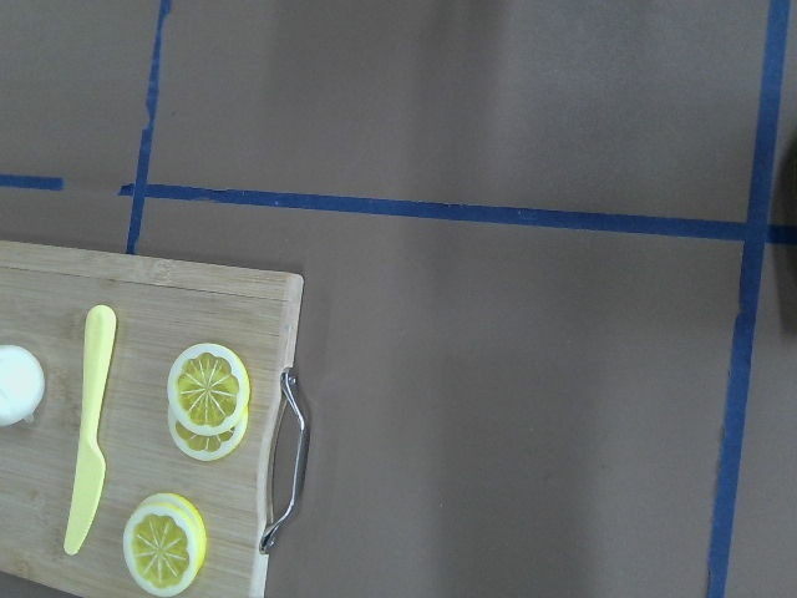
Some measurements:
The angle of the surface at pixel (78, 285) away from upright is 89°.
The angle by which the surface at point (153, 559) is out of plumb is 88°.
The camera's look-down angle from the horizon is 74°.
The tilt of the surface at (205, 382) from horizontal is 1°.
